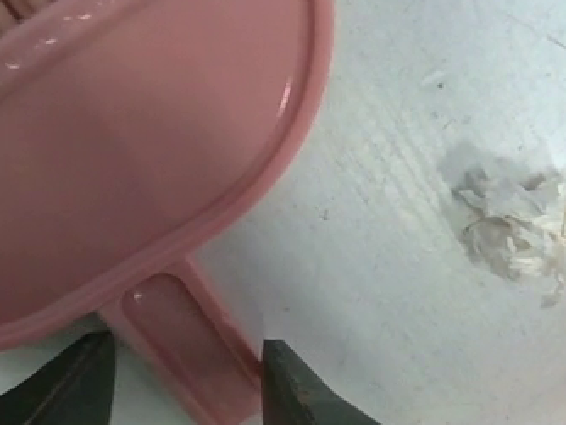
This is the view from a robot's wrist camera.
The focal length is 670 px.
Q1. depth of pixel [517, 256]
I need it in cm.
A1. 14.9

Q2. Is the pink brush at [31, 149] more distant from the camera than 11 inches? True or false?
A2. False

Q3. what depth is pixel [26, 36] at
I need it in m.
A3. 0.106

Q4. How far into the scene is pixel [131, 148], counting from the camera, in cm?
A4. 12.1

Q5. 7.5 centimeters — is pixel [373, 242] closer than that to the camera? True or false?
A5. False

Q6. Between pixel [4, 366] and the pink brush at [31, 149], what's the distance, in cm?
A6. 5.5

